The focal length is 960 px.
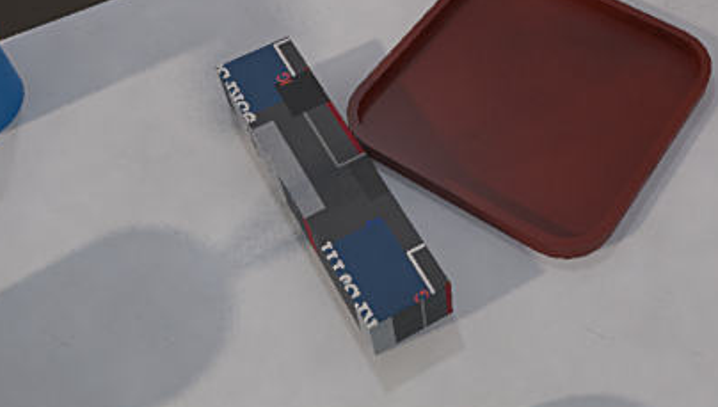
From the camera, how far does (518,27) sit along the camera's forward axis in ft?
2.01

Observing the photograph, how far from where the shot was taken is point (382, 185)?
0.52 m

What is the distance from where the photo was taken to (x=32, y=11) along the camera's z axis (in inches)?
69.38

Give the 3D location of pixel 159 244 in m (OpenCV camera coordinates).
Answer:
(-0.110, 0.022, 0.560)

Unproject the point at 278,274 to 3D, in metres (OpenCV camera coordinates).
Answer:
(-0.043, 0.039, 0.541)

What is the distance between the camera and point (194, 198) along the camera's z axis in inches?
22.57

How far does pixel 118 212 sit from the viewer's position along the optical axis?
0.57 meters

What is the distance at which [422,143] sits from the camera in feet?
1.88

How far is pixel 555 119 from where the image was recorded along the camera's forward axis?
0.57m

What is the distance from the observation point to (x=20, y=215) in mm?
580

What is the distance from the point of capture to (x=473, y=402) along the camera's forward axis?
1.607ft

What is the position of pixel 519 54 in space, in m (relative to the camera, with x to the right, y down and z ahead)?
(0.103, -0.095, 0.600)
